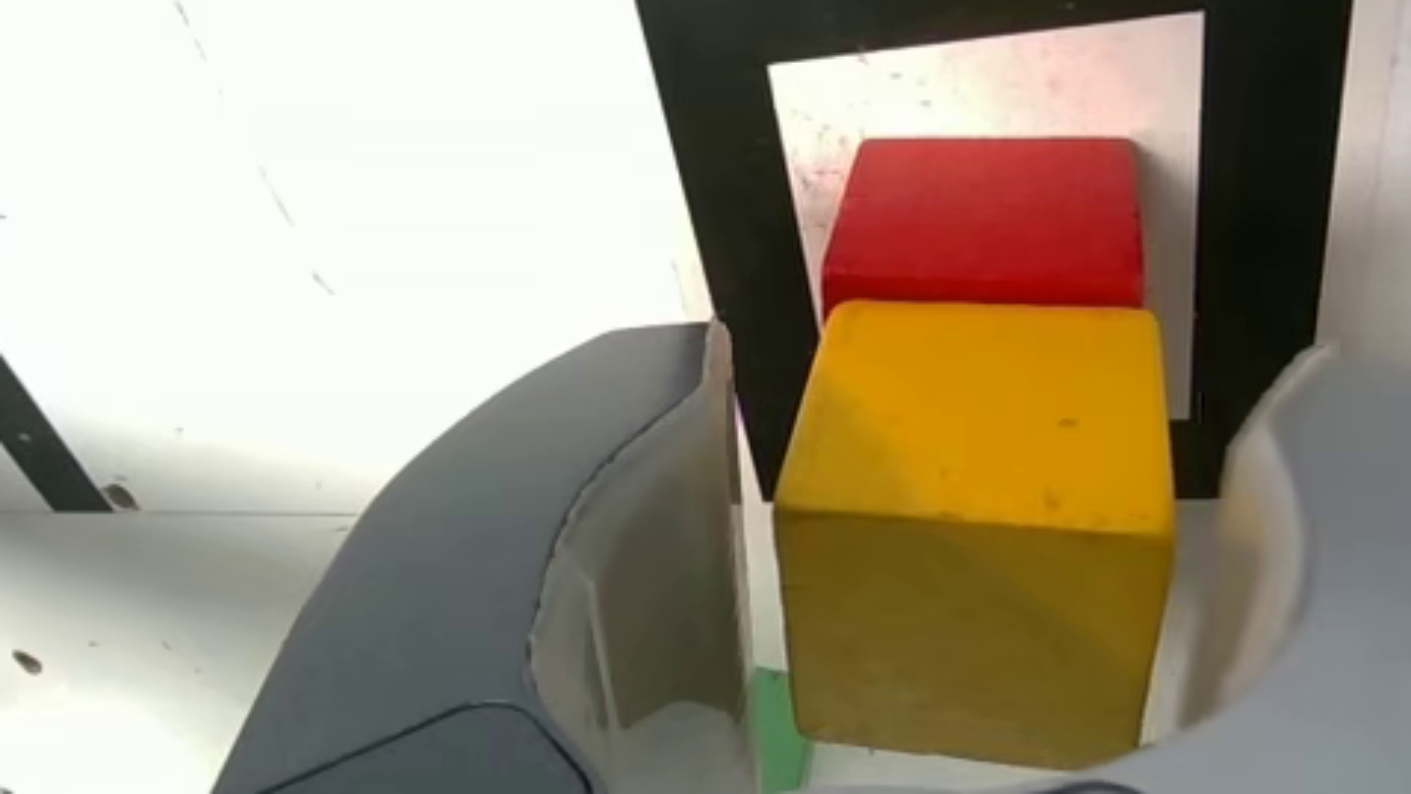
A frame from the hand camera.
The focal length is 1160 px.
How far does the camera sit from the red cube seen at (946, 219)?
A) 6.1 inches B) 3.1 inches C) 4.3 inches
A
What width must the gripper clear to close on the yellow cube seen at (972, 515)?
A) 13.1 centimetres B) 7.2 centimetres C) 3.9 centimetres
C
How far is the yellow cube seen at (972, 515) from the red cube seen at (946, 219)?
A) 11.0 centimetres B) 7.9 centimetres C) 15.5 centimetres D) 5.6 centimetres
D
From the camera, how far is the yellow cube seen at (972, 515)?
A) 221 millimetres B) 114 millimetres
B
